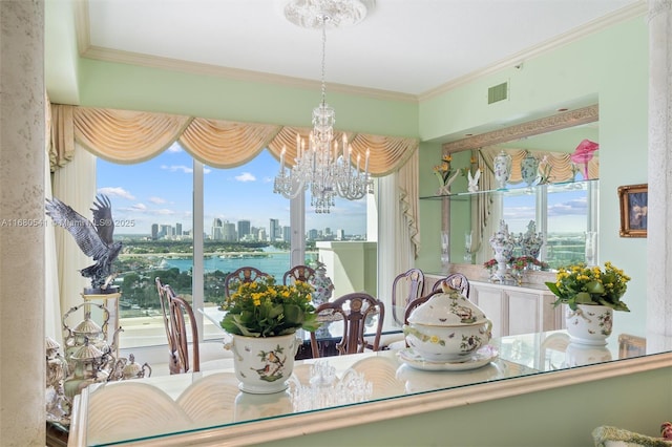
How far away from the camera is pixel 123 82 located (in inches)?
163

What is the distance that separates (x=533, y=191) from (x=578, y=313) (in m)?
2.95

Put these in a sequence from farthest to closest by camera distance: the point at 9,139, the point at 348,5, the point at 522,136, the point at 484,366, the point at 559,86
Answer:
the point at 522,136
the point at 559,86
the point at 348,5
the point at 484,366
the point at 9,139

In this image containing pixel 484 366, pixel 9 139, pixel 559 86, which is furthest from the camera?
pixel 559 86

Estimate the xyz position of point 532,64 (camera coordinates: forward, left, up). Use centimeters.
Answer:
(407, -157, 127)

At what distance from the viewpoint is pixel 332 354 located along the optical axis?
3.19 metres

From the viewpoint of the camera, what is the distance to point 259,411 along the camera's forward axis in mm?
1072

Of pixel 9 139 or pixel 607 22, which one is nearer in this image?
pixel 9 139

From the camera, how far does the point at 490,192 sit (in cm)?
490

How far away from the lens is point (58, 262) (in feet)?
12.9

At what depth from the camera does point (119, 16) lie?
3.40 meters

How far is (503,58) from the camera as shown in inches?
166

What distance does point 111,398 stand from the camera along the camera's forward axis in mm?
1150

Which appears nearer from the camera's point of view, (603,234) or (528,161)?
(603,234)

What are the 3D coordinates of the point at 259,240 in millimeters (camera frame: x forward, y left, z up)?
(4883, 728, -166)

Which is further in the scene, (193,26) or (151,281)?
(151,281)

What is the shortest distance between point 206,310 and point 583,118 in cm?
326

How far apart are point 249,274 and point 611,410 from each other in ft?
10.6

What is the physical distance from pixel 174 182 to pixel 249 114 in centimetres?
90

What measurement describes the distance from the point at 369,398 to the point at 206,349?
2519mm

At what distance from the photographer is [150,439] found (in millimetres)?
951

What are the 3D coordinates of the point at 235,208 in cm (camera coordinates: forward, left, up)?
(479, 94, 14)

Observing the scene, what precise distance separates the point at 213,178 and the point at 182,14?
5.44 feet
